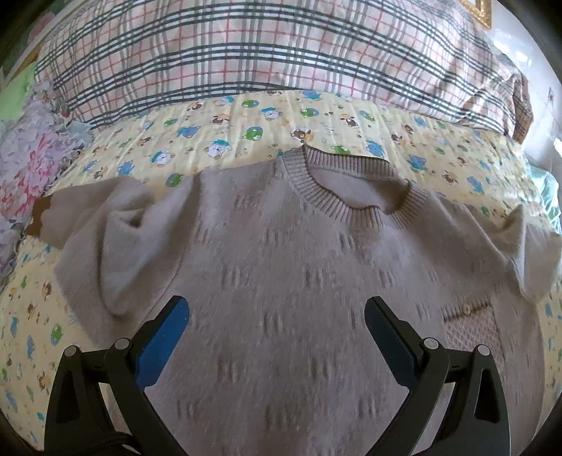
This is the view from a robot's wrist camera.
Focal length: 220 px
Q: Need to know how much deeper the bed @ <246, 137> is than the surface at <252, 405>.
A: 0.147 m
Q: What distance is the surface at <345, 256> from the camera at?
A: 0.181 m
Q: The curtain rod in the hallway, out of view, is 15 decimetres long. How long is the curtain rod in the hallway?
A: The curtain rod in the hallway is 15 decimetres long.
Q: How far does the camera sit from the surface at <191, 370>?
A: 0.126 m
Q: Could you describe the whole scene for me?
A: A grey knitted garment is spread out on cream-coloured fabric with a small, colourful print. Behind it is a piece of checked fabric in dark and white, with some floral fabric off to the left. Black gripper fingers with blue pads reach in from the lower left and lower right.
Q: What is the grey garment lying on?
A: It is lying on a cream-coloured fabric with a small, colourful print.
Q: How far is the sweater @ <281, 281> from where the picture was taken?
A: 0.168 m
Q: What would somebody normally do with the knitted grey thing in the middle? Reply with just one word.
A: Wear
